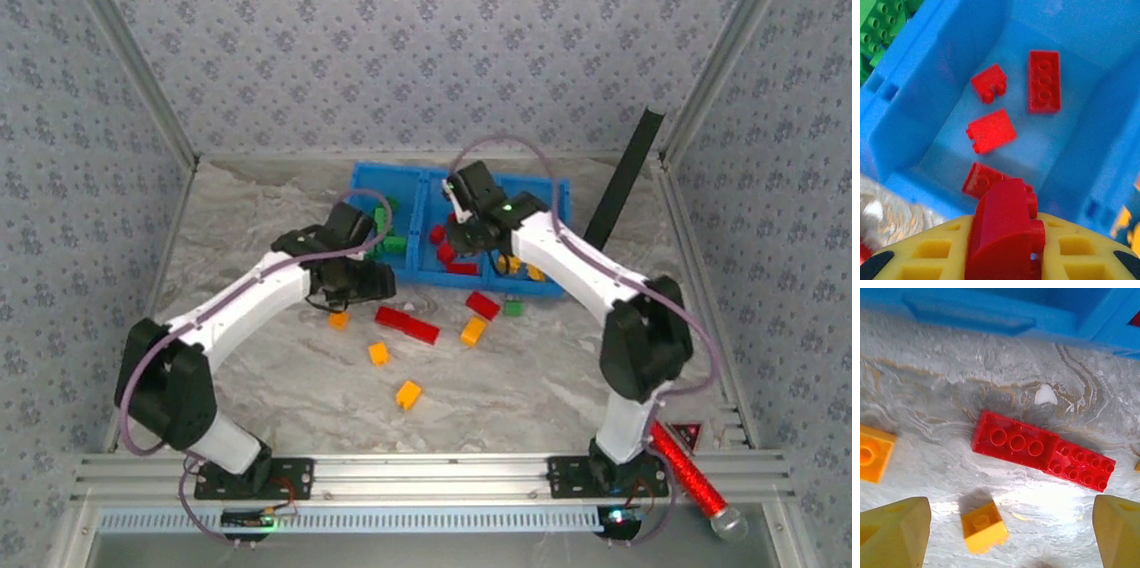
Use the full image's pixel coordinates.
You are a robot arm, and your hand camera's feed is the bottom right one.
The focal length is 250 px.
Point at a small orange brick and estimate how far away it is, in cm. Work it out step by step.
Pixel: (983, 526)
Opposite edges: (963, 539), (1002, 519)
Span in the image = √((1002 − 963)² + (539 − 519)²) = 44 px
True span ≈ 3.2 cm
Distance = focal length × true span ÷ span in the image = 250 × 3.2 ÷ 44 = 18.2 cm
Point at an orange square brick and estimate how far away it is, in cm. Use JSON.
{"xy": [863, 451], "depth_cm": 16.8}
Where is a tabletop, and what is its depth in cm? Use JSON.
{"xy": [929, 390], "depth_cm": 19.1}
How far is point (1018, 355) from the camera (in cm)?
20.5
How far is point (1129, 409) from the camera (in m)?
0.241
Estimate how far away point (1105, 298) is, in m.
0.129
